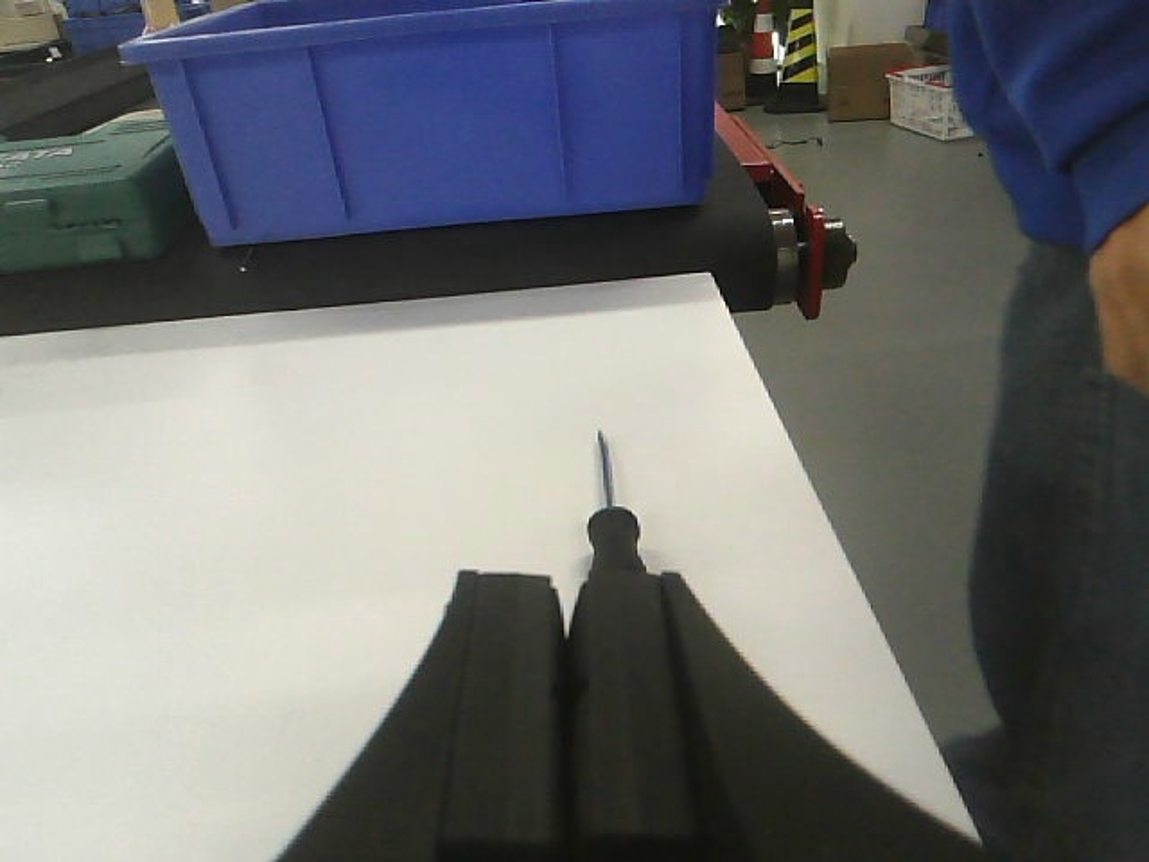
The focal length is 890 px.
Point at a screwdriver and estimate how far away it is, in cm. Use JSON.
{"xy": [629, 744], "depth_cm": 8.1}
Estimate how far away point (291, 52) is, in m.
0.702
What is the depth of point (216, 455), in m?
0.559
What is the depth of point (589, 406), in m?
0.570
